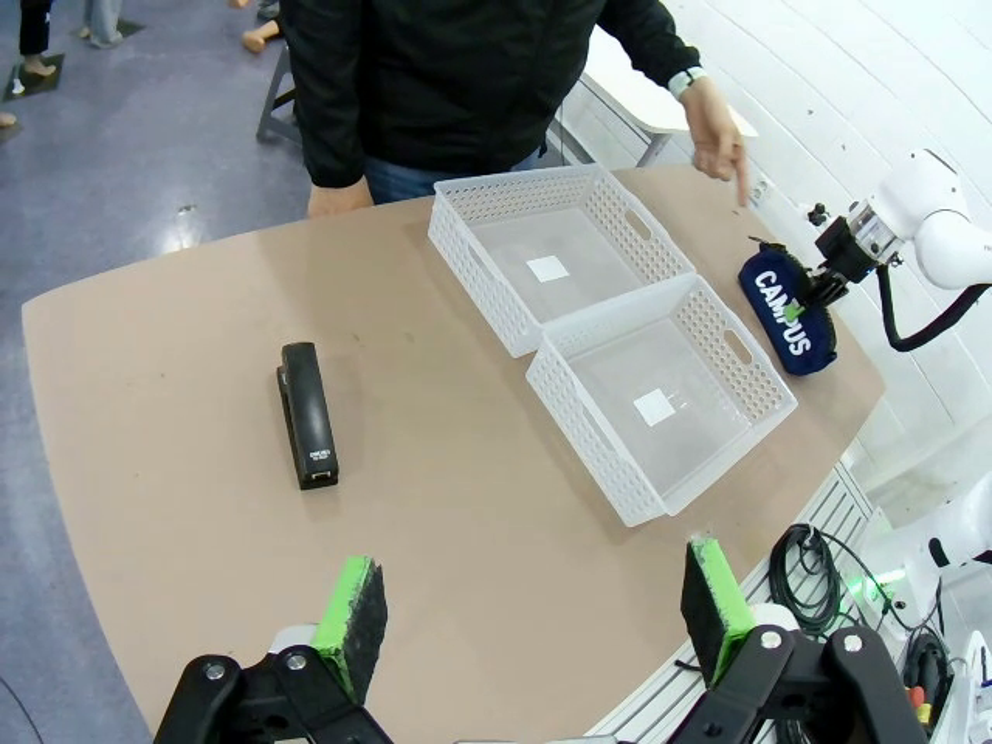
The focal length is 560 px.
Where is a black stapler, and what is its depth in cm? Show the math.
Location: (307, 413)
Edges: (292, 342), (320, 487)
Span in the image = sqrt((320 - 292)^2 + (487 - 342)^2) = 148 px
Physical span ≈ 12.1 cm
Depth = focal length * physical span / span in the image = 560 * 12.1 / 148 = 45.8 cm
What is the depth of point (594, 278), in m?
0.714
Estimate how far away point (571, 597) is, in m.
0.481
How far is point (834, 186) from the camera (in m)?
1.750
